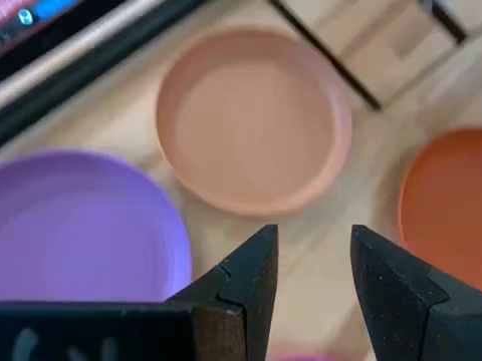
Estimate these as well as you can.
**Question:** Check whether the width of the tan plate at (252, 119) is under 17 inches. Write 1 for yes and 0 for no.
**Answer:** 1

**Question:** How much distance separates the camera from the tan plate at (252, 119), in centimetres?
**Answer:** 32.6

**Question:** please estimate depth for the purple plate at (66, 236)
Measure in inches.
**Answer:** 10.7

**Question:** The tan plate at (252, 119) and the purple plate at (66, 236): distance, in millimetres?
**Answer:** 194

